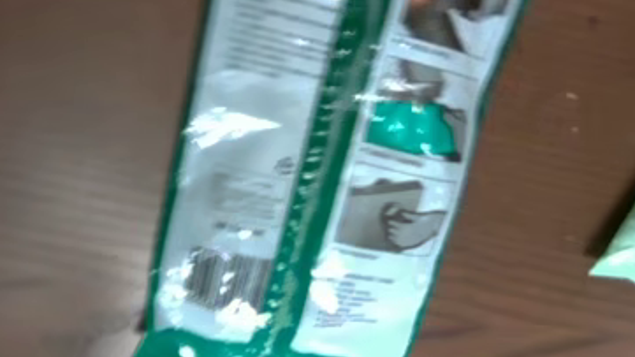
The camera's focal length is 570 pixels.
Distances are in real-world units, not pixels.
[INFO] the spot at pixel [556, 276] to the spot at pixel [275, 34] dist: 19.9 cm
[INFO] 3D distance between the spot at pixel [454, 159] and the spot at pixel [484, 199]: 3.8 cm
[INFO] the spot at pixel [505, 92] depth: 27.4 cm
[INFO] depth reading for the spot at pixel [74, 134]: 24.4 cm
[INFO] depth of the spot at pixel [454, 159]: 26.3 cm
